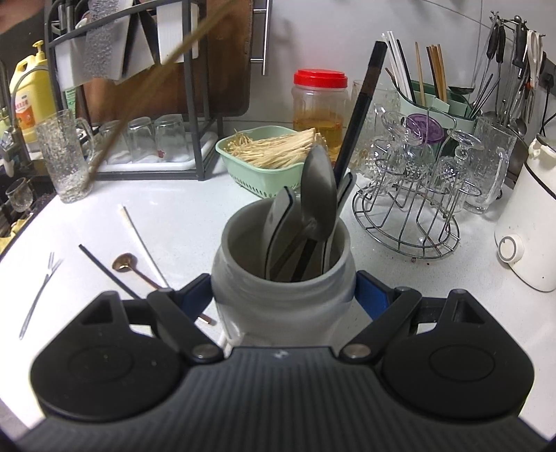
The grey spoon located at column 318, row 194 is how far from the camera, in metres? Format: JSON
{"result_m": 0.105}
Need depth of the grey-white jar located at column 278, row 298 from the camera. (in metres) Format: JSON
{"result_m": 0.096}
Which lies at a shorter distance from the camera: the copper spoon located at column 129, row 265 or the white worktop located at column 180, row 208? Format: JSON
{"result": "copper spoon"}
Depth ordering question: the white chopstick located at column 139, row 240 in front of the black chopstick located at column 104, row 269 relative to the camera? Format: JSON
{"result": false}
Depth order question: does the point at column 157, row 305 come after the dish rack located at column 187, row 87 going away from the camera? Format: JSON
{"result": false}
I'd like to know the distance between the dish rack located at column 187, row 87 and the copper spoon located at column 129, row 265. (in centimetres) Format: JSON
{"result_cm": 24.8}
